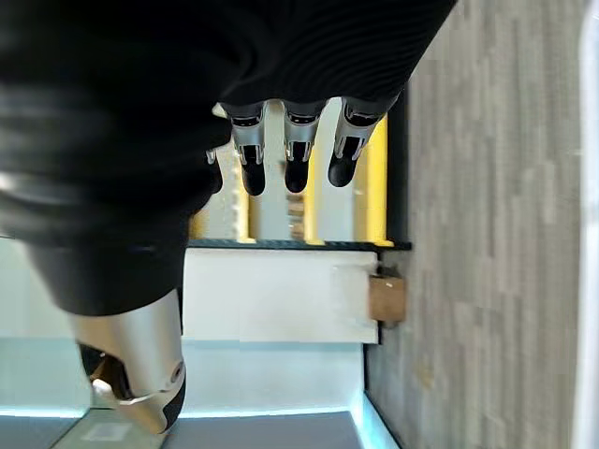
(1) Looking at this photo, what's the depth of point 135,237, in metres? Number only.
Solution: 0.060
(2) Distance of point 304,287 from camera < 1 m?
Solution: No.
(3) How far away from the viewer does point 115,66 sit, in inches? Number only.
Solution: 1.8
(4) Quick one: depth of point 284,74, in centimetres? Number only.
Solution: 7.7
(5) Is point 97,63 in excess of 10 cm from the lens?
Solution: No.
